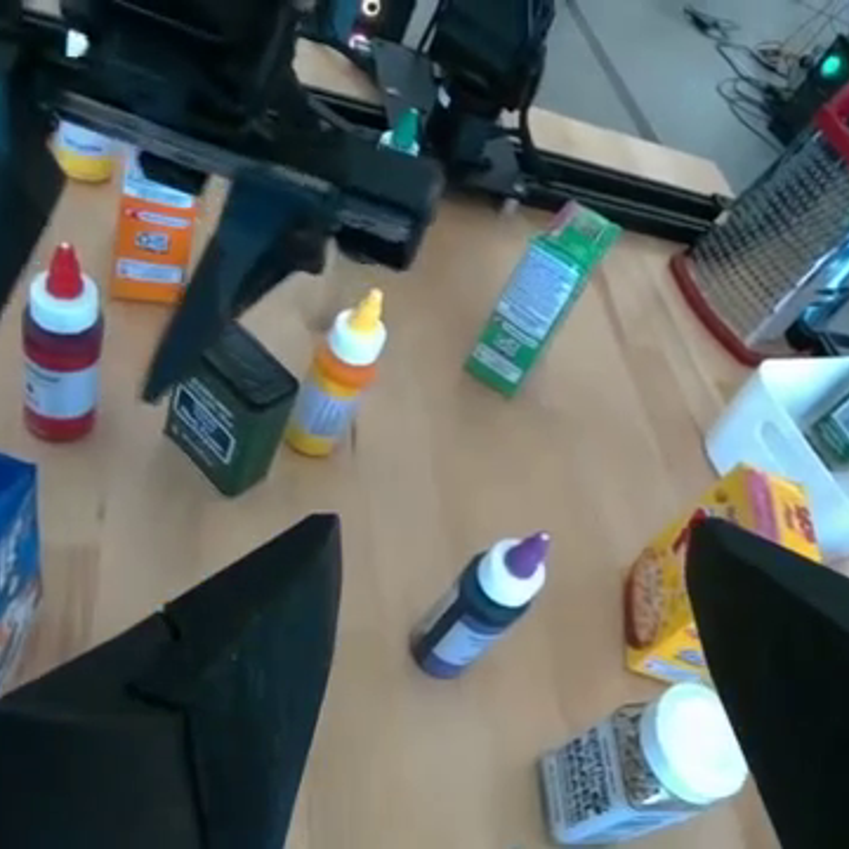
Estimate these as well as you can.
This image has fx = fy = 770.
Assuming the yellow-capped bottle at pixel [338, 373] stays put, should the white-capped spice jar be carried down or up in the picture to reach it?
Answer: Up.
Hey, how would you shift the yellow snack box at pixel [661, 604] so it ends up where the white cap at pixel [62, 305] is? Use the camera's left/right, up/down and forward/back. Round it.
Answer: 0.29 metres to the left, 0.15 metres up, 0.10 metres back.
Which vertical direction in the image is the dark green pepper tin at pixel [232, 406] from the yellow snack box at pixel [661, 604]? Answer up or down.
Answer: Up.
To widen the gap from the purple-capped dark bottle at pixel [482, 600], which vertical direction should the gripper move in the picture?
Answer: Up.
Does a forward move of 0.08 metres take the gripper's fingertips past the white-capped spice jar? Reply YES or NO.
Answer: NO.
